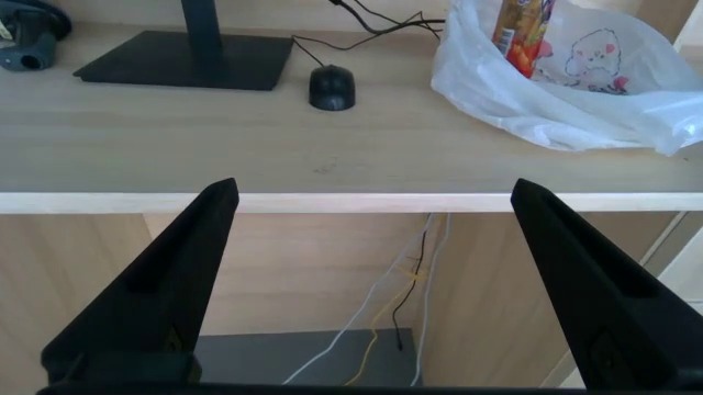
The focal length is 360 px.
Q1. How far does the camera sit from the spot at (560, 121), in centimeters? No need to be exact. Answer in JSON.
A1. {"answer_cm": 33}

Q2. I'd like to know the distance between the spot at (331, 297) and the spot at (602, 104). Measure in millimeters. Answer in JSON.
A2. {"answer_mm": 919}

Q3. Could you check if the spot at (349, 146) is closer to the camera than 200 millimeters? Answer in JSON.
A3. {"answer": false}

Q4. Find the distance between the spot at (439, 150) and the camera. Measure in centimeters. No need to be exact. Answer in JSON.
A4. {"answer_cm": 32}

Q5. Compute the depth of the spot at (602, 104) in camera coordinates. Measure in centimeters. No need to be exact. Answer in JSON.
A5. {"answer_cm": 29}

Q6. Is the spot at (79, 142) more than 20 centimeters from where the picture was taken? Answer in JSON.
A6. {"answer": true}

